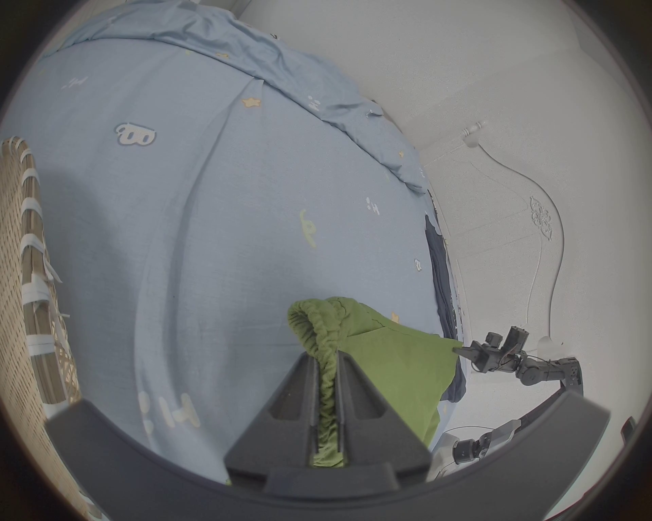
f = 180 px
Estimate the distance from the camera to point (x=429, y=191).
A: 38.2 in
B: 9.7 in
C: 19.2 in
D: 4.9 in
A: 38.2 in
Can you see whether point (x=461, y=333) or point (x=278, y=352) is farther from the camera?
A: point (x=461, y=333)
B: point (x=278, y=352)
A: point (x=461, y=333)
Give me the range from the camera to point (x=188, y=307).
A: 43.2 in
B: 4.4 in
C: 9.5 in
D: 20.3 in
B: 4.4 in
How far is point (x=339, y=113) from me, looking through this camera?
A: 29.4 in
B: 14.4 in
B: 14.4 in
Which is closer to the camera if you compare point (x=472, y=285) and point (x=252, y=286)?
A: point (x=472, y=285)
B: point (x=252, y=286)
B: point (x=252, y=286)
